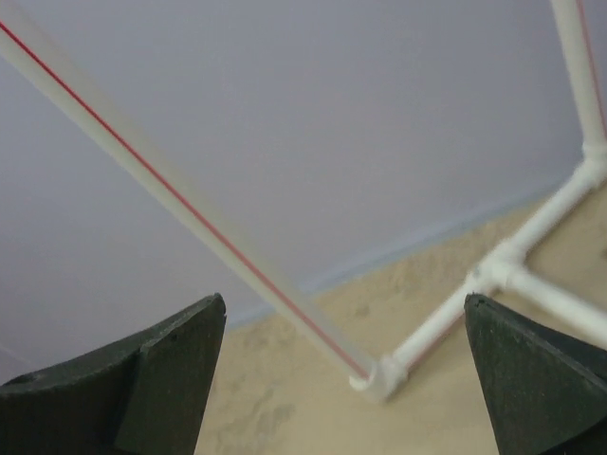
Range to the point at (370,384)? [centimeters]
About 41.5 cm.
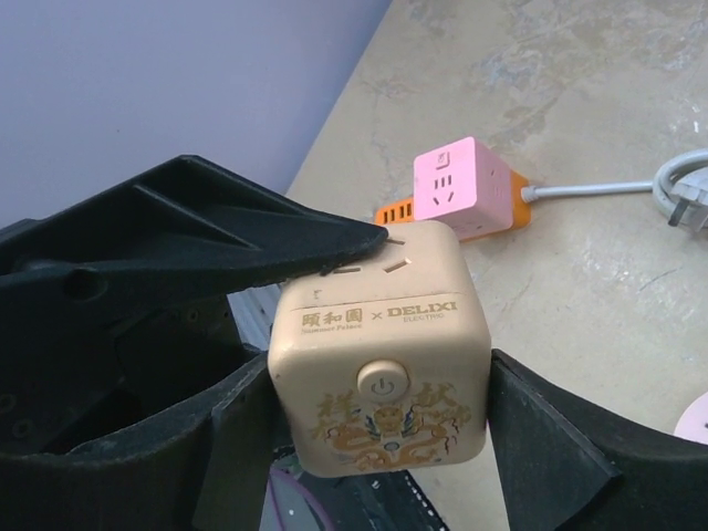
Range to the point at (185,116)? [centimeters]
About 60.8 cm.
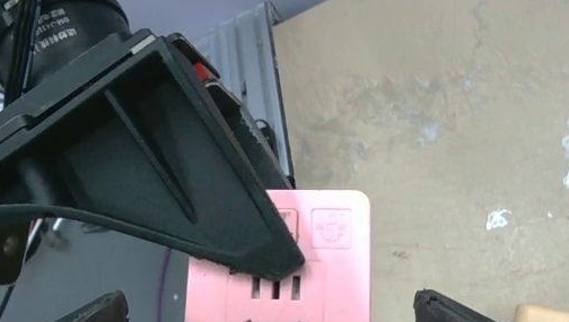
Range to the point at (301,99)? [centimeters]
About 58.3 cm.
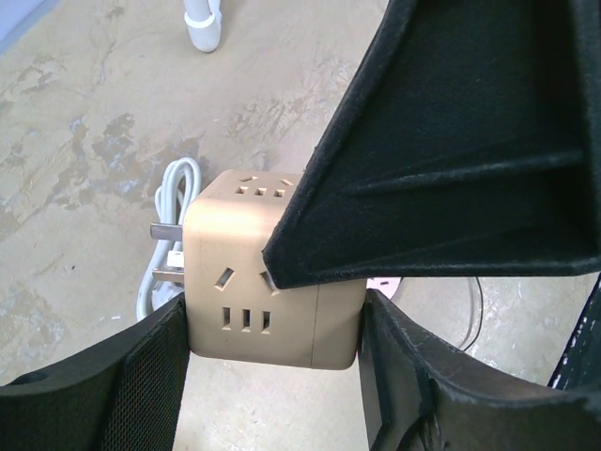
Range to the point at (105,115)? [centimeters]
About 46.0 cm.
